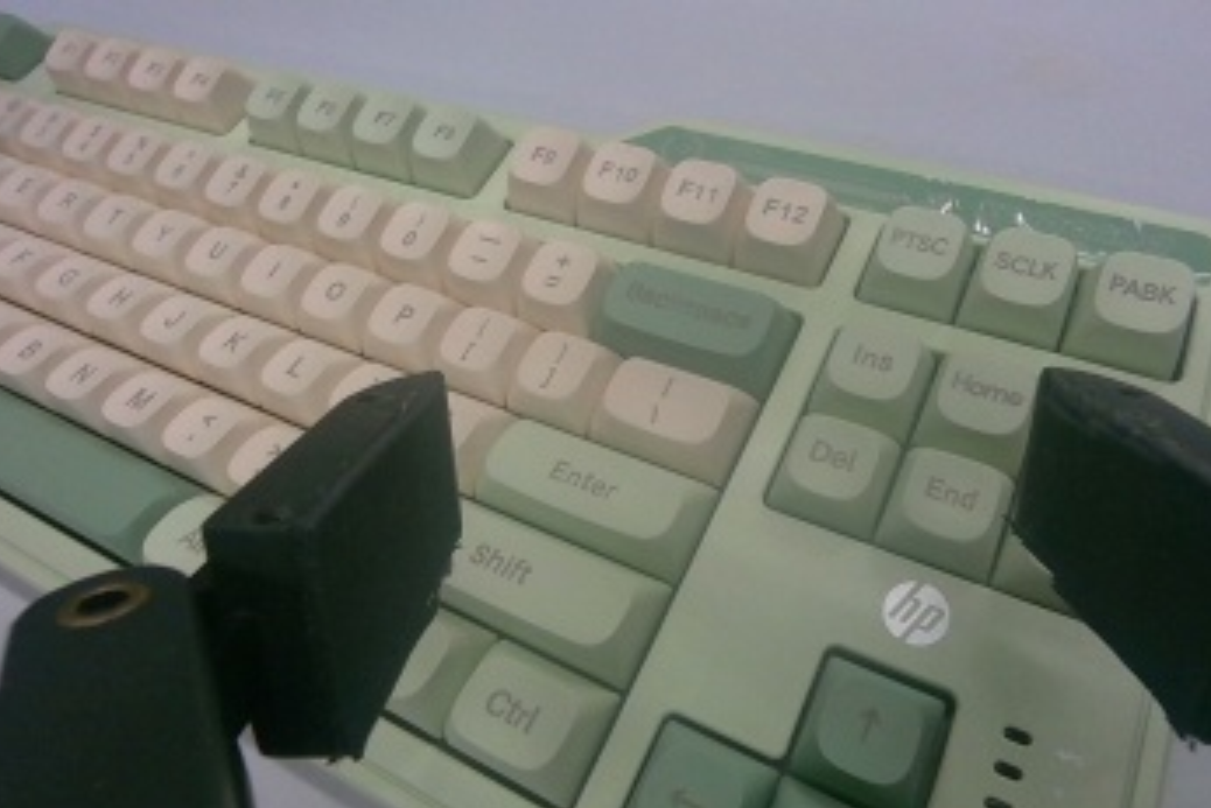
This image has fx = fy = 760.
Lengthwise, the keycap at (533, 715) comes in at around 2 cm.
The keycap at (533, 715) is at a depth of 11 cm.
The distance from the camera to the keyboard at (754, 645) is 12 cm.
